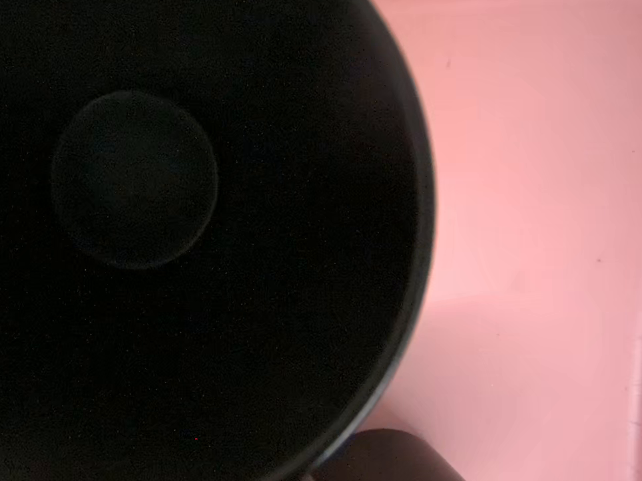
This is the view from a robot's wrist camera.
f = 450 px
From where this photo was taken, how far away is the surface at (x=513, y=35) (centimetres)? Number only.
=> 20.1
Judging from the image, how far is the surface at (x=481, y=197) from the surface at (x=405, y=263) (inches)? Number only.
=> 5.5
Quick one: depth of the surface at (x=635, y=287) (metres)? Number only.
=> 0.255
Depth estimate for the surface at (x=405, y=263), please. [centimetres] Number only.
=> 8.2
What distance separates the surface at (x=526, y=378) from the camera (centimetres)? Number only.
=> 24.2
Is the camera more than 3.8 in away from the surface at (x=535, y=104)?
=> yes
